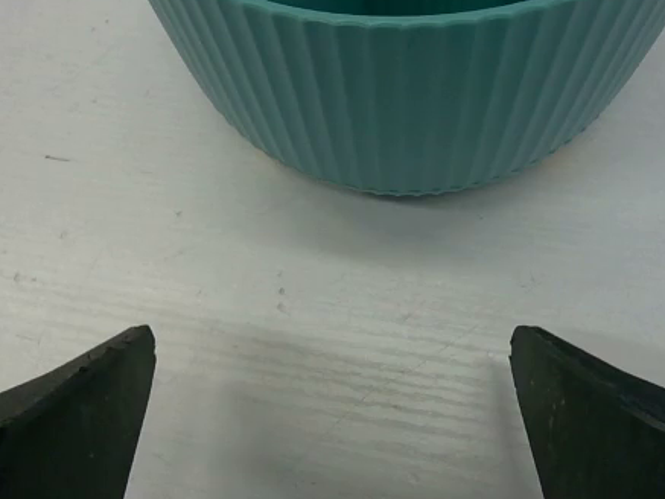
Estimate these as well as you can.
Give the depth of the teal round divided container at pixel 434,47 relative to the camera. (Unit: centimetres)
11 centimetres
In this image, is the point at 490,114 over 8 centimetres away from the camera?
Yep
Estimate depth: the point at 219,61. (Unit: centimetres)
13 centimetres
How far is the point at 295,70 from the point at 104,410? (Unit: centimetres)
8 centimetres
